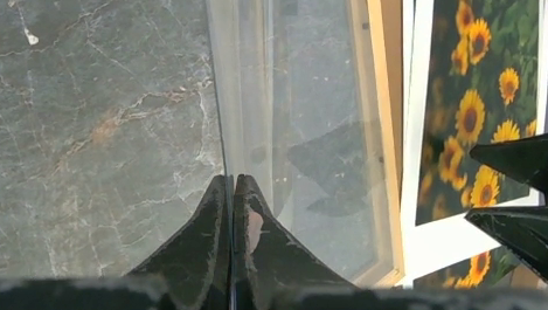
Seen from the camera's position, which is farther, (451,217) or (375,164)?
(451,217)

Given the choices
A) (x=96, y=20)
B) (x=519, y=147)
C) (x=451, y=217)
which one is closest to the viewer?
(x=96, y=20)

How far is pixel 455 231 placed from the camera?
51.4 centimetres

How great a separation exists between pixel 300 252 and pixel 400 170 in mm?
358

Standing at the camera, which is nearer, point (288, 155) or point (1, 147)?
point (1, 147)

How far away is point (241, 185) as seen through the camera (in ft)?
0.434

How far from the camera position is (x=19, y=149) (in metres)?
0.224

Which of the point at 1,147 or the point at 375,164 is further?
the point at 375,164

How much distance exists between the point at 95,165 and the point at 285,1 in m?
0.156

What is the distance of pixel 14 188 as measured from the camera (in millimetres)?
225

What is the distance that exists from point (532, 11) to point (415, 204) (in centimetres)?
29.1

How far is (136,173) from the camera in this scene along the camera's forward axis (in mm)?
267

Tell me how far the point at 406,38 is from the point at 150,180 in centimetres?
25.0

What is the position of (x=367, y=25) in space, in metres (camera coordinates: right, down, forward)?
(0.067, -0.094, 0.366)

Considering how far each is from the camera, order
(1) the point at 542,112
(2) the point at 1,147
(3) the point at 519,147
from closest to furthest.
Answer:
(2) the point at 1,147
(3) the point at 519,147
(1) the point at 542,112

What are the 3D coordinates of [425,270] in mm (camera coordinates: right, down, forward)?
(140, 106, 485)

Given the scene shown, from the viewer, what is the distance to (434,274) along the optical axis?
1.632 feet

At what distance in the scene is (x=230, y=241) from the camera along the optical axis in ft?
0.323

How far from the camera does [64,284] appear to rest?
34mm

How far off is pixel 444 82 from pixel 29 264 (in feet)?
1.223

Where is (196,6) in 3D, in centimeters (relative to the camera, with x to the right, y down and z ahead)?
(-4.3, -8.3, 27.7)

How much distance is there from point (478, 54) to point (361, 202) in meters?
0.218

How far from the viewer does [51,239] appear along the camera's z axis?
24.0 centimetres
